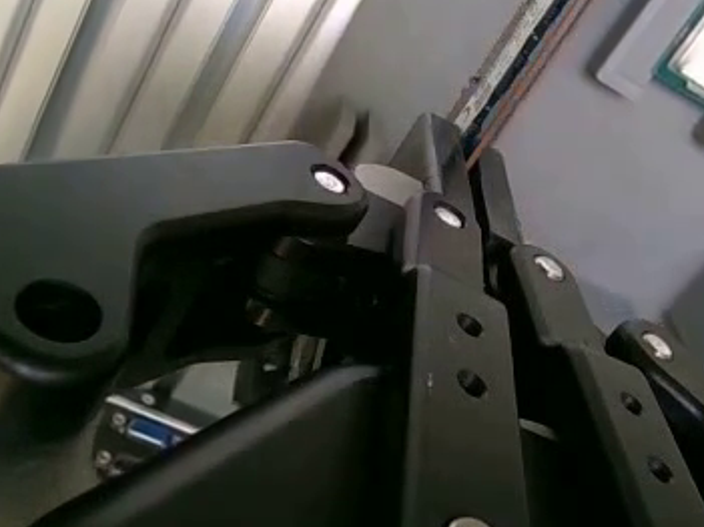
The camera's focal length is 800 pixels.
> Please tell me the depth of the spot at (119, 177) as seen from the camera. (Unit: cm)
9
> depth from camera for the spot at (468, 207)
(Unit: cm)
12
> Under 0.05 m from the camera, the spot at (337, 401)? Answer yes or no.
No
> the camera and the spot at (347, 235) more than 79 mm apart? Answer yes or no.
Yes
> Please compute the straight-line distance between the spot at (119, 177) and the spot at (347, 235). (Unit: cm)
3
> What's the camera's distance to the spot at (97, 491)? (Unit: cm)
7
